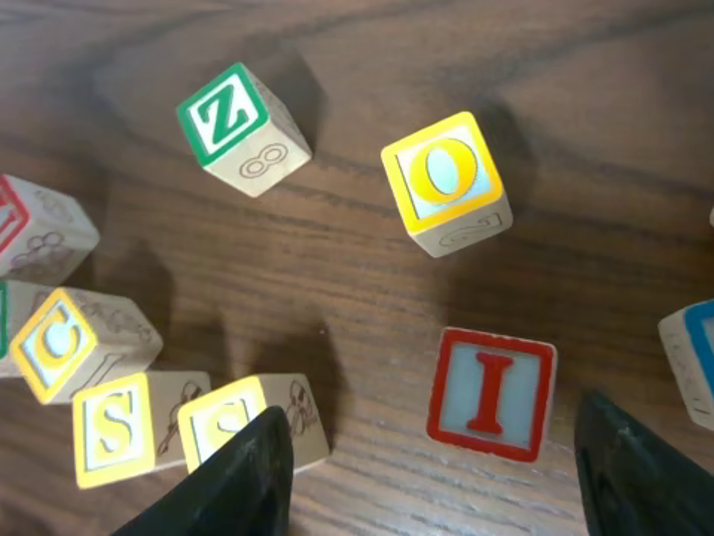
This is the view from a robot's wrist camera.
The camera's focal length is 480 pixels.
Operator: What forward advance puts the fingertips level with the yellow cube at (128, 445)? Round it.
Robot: approximately 4 cm
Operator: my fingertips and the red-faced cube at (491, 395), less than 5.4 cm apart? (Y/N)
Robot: Y
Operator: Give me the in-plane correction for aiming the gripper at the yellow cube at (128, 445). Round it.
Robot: left: 9 cm / down: 4 cm
